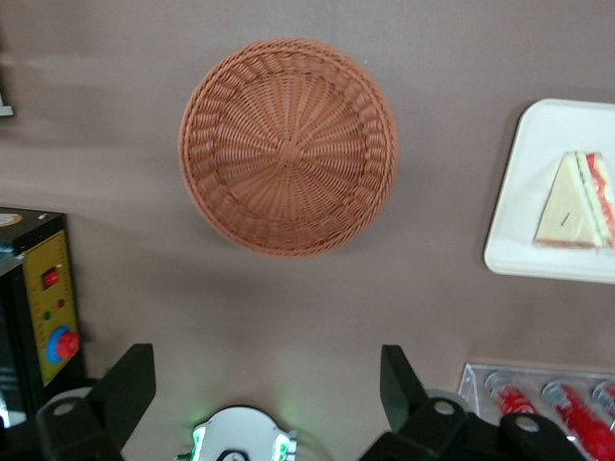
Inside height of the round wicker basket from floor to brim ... 4 cm
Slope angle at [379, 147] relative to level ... 56 deg
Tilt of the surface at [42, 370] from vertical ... 10 deg
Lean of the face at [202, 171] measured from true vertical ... 35 deg
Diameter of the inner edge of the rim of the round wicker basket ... 27 cm
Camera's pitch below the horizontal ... 69 deg
